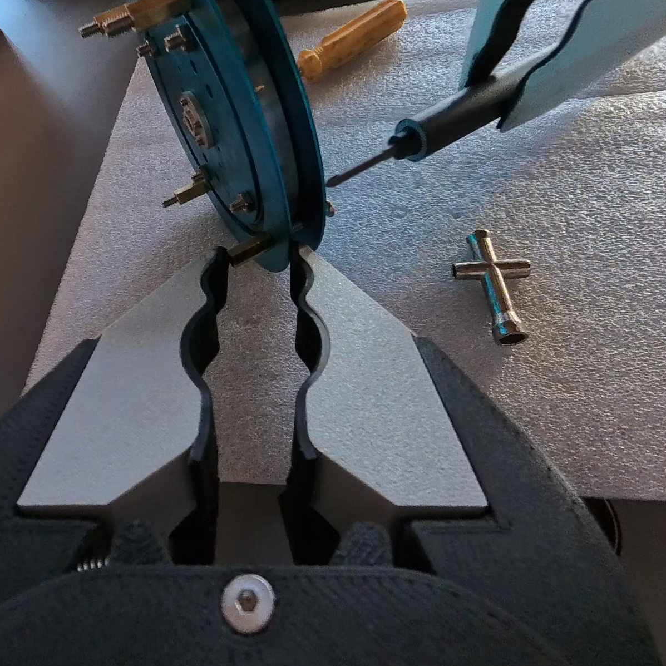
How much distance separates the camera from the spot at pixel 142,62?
263 mm
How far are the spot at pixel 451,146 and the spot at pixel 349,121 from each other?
52 mm
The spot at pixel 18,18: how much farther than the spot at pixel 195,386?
224 mm
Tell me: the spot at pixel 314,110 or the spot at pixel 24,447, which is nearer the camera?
the spot at pixel 24,447
